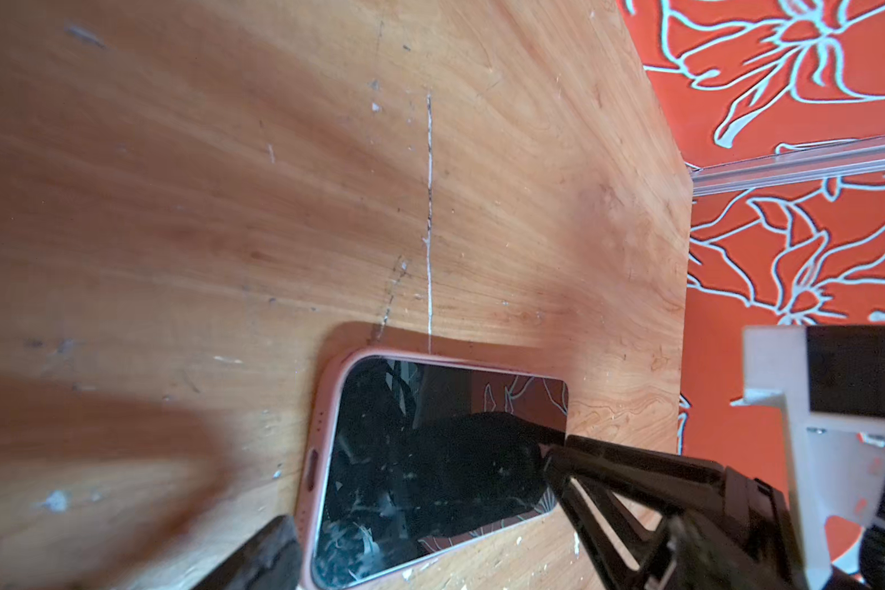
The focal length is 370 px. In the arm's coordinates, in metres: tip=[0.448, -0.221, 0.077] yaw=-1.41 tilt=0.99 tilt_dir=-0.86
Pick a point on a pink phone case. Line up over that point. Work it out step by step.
Pink phone case: at (326, 401)
Going straight down, the gripper lands at: (358, 483)
Error right in the picture ≈ -0.010 m
Error up in the picture ≈ 0.027 m
Picture right, in the arm's axes = (cos(yaw), sin(yaw)) = (cos(-1.41), sin(-1.41)) = (0.160, -0.987)
Picture up, in the arm's axes = (-sin(yaw), cos(yaw)) = (0.987, 0.160)
Move = error right × picture right + error up × picture up = -0.010 × (0.160, -0.987) + 0.027 × (0.987, 0.160) = (0.025, 0.014) m
New position = tip + move = (0.448, -0.221) + (0.025, 0.014) = (0.473, -0.207) m
Distance to move = √(0.025² + 0.014²) = 0.029 m
Lined up to begin with (within 0.02 m)? 0.029 ≥ 0.02, so no
